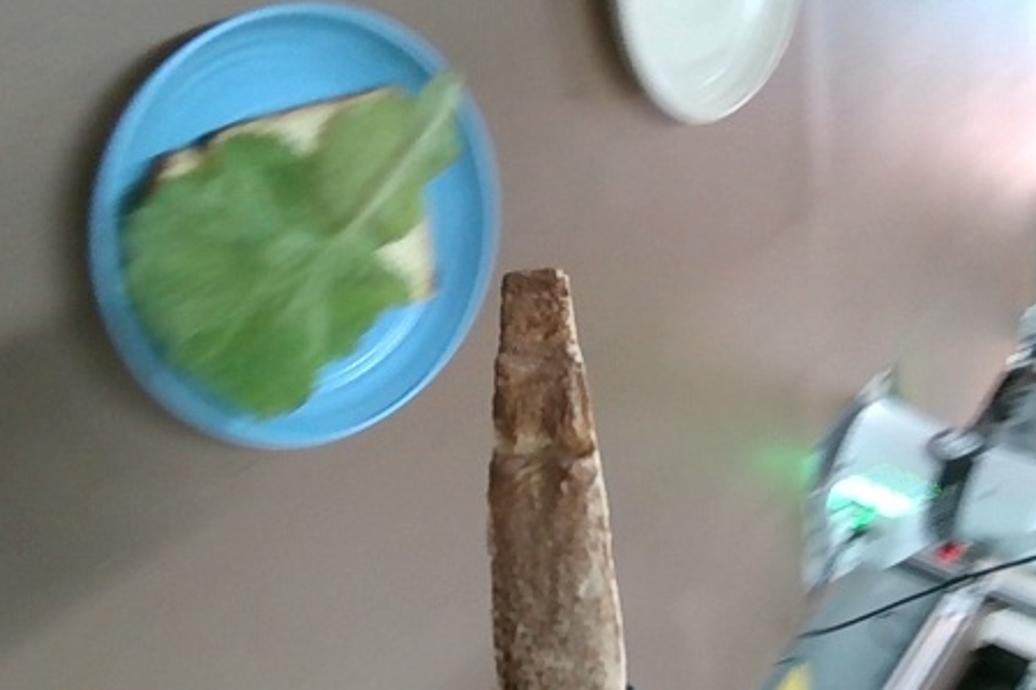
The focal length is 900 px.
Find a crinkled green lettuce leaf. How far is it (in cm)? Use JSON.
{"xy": [257, 275], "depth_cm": 38.2}
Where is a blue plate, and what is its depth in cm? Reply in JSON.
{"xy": [278, 56], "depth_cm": 39.0}
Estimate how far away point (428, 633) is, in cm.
58.3
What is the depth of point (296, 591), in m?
0.489
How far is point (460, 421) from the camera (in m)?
0.550
